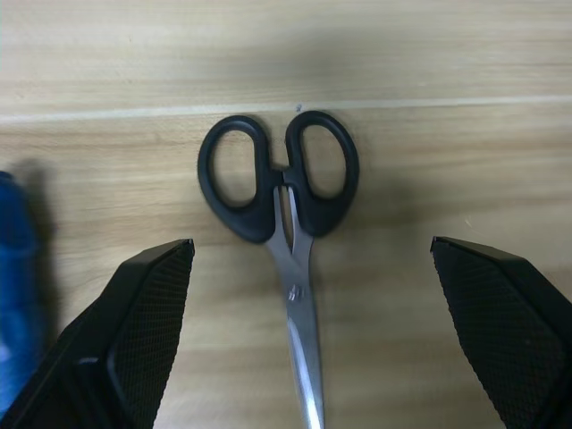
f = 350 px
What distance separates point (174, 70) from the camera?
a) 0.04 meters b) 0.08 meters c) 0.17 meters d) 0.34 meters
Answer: c
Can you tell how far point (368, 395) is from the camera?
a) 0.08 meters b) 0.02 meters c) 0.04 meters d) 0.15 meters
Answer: d
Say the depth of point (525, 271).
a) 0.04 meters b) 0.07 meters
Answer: b
